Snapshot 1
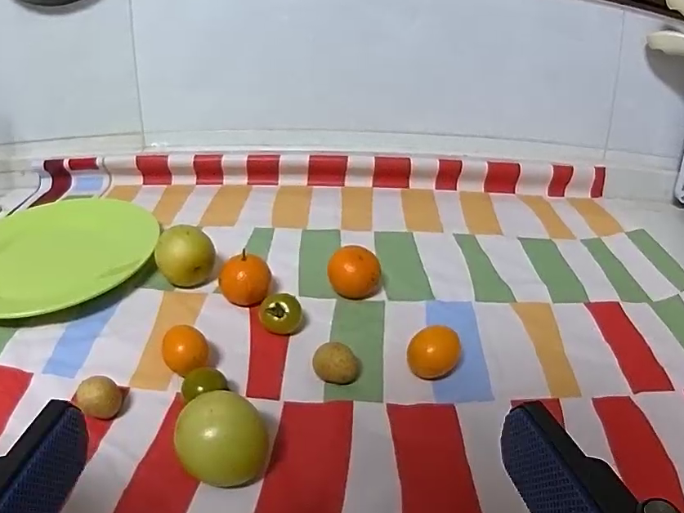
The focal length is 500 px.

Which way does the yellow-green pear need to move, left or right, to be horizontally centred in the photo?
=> right
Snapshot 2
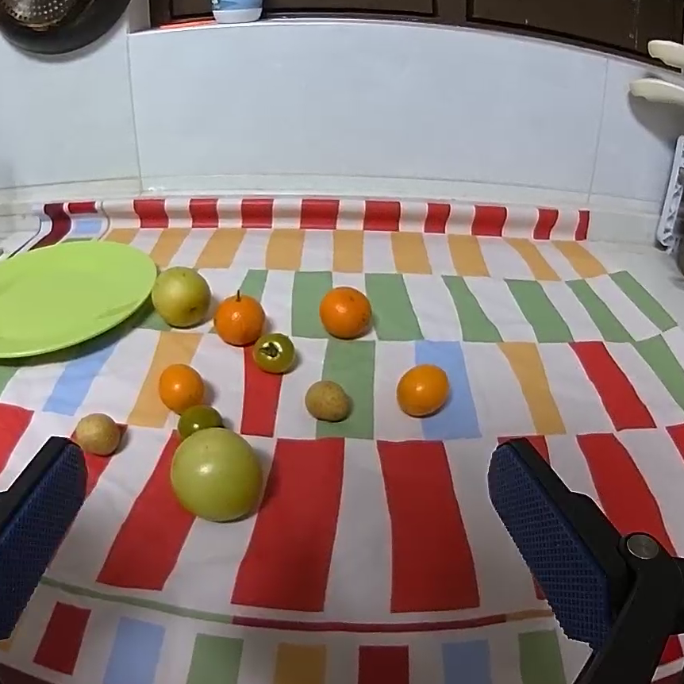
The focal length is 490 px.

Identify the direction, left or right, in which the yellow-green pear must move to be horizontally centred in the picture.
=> right
